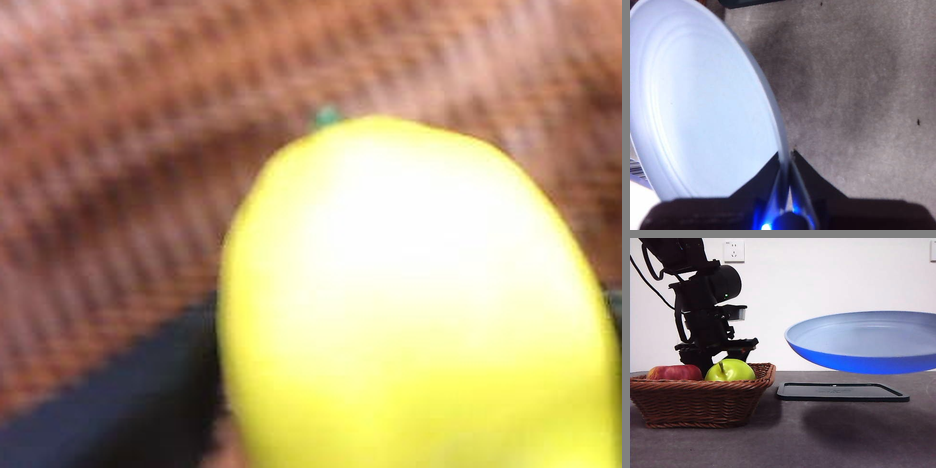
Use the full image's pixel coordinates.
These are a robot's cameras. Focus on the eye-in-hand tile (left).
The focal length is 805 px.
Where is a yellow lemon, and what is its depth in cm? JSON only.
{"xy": [420, 344], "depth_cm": 9.7}
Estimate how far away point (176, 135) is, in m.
0.157
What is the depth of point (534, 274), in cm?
10.4
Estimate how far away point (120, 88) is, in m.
0.157
